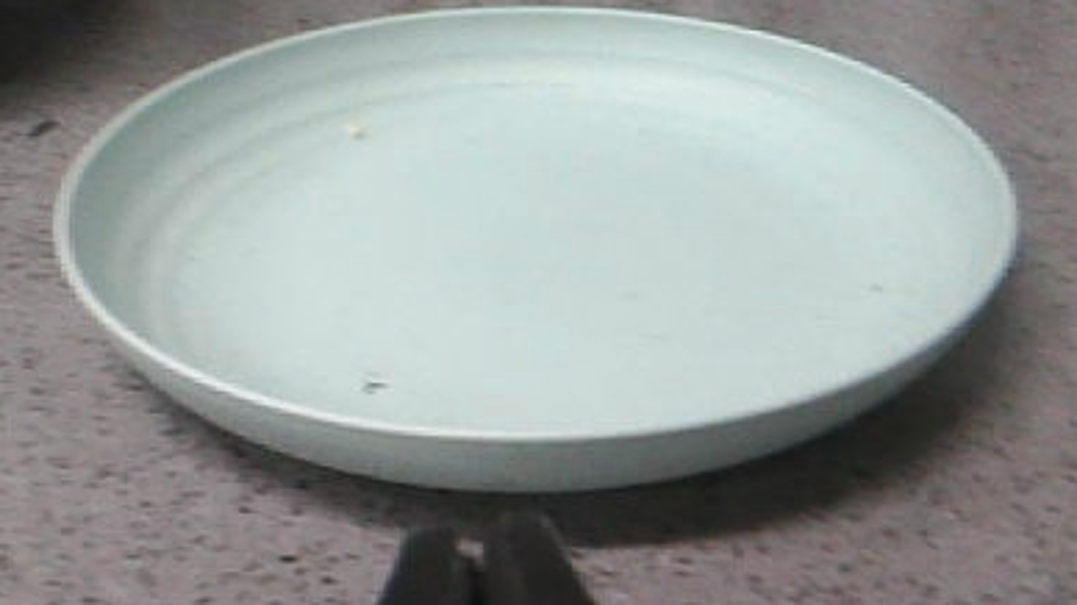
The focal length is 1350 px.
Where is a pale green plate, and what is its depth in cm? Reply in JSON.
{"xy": [448, 248], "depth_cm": 31.1}
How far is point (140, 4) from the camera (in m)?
0.476
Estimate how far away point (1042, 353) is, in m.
0.277
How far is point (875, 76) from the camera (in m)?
0.336
